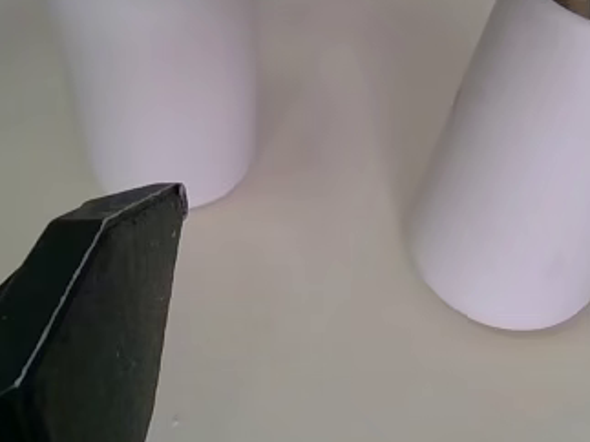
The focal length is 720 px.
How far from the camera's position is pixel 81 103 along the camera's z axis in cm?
28.7

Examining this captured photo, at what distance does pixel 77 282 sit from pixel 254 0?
232 millimetres

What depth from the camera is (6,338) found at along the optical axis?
0.065 meters

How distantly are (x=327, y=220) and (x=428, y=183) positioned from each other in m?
0.063

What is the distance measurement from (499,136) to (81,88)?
15.9cm

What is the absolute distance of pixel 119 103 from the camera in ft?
0.897

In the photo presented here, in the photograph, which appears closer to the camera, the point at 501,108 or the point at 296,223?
the point at 501,108

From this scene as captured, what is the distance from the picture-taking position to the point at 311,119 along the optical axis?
36.4 centimetres

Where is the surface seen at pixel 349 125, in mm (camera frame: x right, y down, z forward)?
(28, -49, 365)

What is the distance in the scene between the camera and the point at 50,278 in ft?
0.231

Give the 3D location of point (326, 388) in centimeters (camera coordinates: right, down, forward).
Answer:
(1.2, 6.2, 28.1)

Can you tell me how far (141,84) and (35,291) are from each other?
0.207 metres

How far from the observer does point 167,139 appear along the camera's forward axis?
0.286 m

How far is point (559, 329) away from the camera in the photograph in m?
0.301

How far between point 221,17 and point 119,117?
0.056 m

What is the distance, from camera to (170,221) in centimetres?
10.1

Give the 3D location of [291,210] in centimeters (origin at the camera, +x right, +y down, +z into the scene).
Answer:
(-0.1, -0.5, 33.2)

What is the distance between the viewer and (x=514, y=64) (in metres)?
0.222

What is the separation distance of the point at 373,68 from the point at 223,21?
5.74 inches
